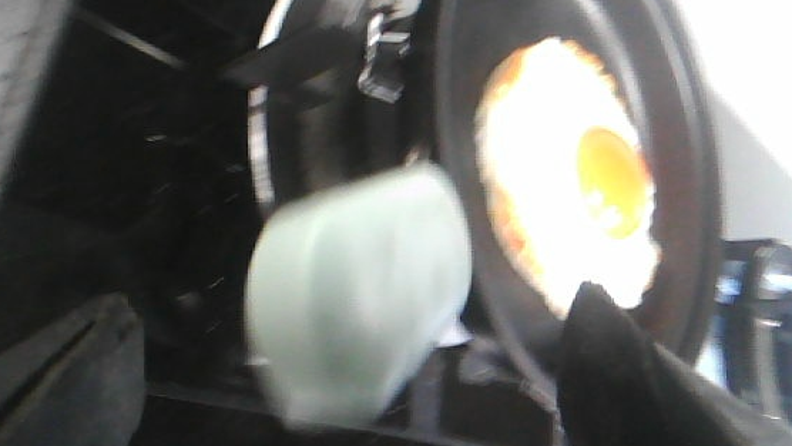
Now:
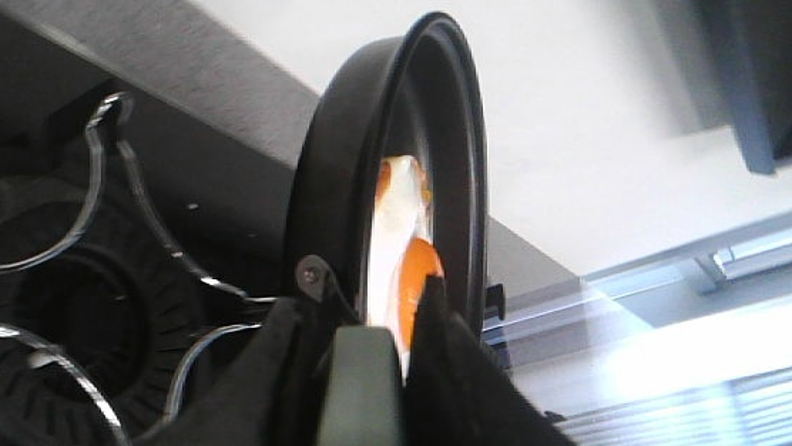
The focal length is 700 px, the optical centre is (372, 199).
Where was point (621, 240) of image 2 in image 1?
out of view
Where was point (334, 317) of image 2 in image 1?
moved
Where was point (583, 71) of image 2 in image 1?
out of view
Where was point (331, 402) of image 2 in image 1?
moved
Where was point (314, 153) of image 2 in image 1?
moved
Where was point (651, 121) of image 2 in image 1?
out of view
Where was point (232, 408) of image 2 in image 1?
on the gripper
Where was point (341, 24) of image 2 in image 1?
out of view
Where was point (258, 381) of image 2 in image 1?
on the gripper
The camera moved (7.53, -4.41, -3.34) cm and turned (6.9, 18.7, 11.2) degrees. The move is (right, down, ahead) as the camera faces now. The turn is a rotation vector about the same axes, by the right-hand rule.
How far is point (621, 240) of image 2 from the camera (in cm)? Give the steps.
Match in image 1: out of view, so can't triangulate
Depth ≈ 113.2 cm
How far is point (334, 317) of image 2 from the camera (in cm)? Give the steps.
Match in image 1: it moved, so can't triangulate
Depth ≈ 14.2 cm
